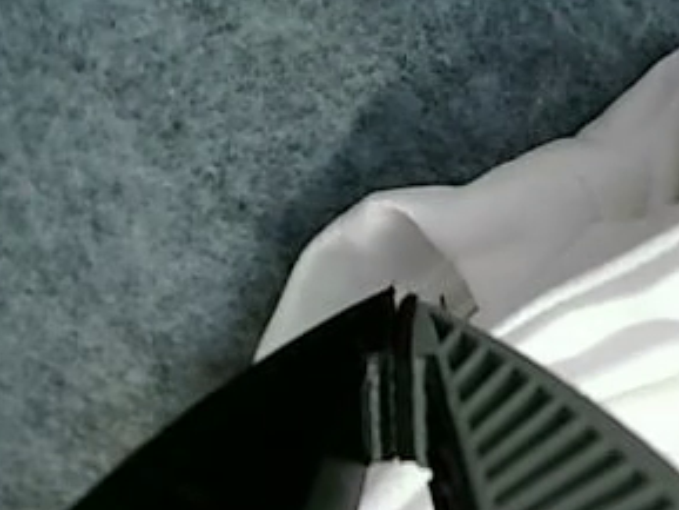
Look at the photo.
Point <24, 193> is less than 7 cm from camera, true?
no
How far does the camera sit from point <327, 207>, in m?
0.158 m
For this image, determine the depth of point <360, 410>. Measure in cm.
11.2 cm
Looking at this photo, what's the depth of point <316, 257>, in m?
0.149 m
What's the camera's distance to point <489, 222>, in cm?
14.4 cm
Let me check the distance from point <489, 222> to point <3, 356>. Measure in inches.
3.0 in
